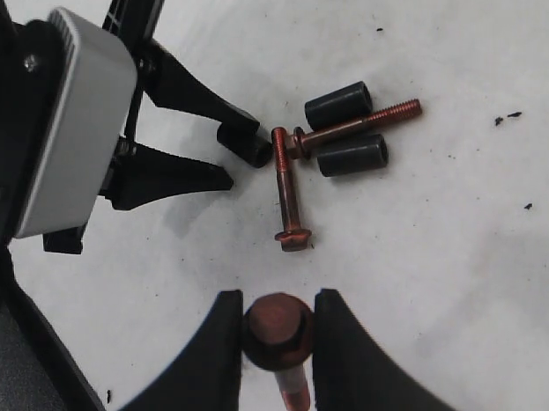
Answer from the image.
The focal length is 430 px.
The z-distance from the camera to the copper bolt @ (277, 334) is 0.099 m.
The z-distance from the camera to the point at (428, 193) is 0.208 m.
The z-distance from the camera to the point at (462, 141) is 0.201 m.
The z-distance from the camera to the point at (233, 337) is 0.091 m.
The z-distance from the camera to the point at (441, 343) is 0.202 m.
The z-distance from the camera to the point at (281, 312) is 0.102 m.
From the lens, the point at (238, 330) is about 0.096 m away.
